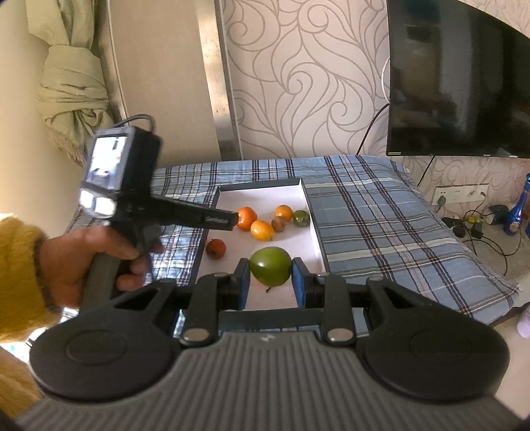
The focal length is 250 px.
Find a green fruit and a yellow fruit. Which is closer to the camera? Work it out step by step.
Green fruit: pixel (269, 262), depth ≈ 13.4 cm
Yellow fruit: pixel (262, 231), depth ≈ 38.8 cm
Compare the depths: 13.4 < 38.8
Closer to the camera: green fruit
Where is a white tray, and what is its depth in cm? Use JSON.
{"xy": [262, 196], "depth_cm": 49.7}
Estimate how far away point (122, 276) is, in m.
0.189
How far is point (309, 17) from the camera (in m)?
0.537
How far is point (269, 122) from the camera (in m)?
0.722
